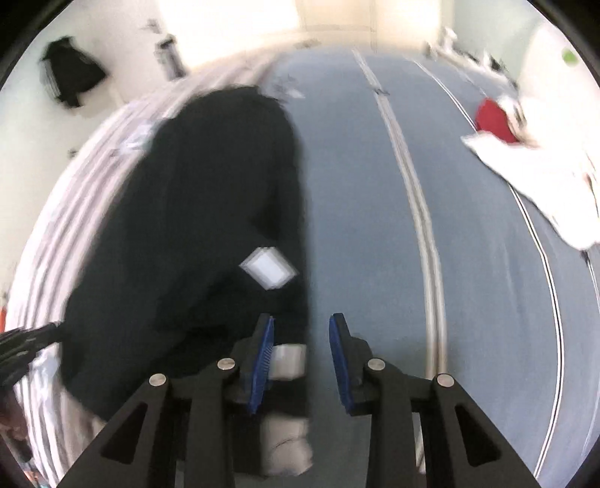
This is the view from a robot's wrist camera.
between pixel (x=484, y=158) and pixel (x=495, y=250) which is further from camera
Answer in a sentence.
Comparing how far pixel (x=484, y=158) and pixel (x=495, y=250) are from the camera, the farther is pixel (x=484, y=158).
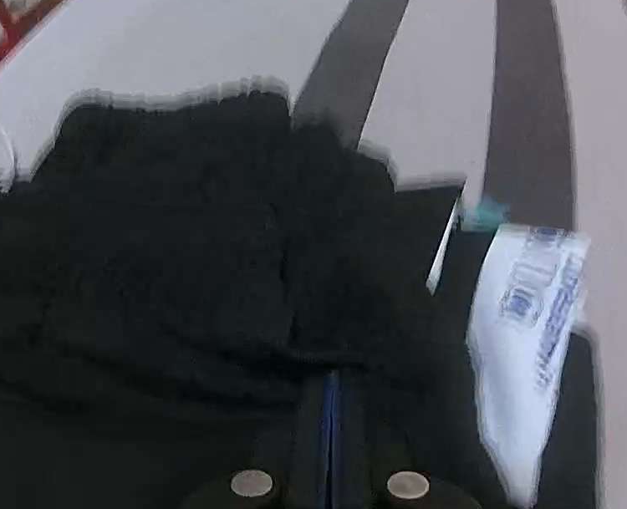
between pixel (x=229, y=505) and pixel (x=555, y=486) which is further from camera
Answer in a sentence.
Comparing how far pixel (x=229, y=505) and pixel (x=555, y=486) are from the camera, the farther is pixel (x=555, y=486).
